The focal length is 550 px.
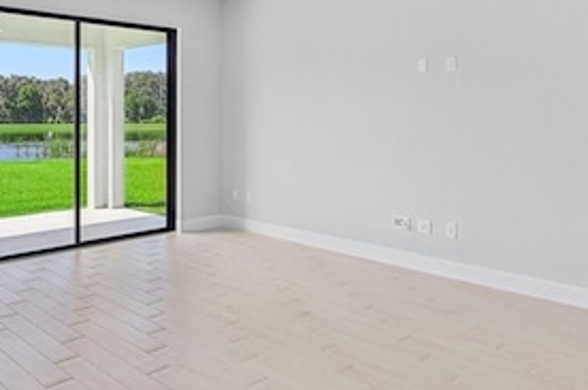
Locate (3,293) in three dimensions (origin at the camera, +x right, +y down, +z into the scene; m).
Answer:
(-2.18, 0.72, 4.00)

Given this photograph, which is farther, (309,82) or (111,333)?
(309,82)

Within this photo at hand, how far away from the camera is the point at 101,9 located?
16.6ft

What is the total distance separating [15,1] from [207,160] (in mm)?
2762

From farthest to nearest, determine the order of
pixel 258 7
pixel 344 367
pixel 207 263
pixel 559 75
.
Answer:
pixel 258 7 → pixel 207 263 → pixel 559 75 → pixel 344 367

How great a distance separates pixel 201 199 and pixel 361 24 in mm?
2684

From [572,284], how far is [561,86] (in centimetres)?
141

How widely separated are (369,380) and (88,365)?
147 centimetres

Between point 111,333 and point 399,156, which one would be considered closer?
point 111,333

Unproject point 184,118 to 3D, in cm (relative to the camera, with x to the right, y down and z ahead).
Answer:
(-127, -89, 606)

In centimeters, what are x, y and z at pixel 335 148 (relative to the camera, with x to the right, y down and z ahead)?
(37, -49, 550)

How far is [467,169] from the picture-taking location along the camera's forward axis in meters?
4.70

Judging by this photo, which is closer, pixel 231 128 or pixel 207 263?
pixel 207 263

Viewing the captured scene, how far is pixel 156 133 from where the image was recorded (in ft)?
20.4

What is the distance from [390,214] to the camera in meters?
5.20

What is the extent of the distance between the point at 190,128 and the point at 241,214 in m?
1.15

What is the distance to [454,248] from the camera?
15.9 feet

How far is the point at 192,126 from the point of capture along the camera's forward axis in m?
6.18

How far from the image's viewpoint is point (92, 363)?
9.86 ft

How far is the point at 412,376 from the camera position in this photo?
311 cm

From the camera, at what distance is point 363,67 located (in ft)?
17.0

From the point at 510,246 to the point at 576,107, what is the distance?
3.75 feet

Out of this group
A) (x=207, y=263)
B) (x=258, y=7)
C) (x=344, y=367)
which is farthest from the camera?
(x=258, y=7)
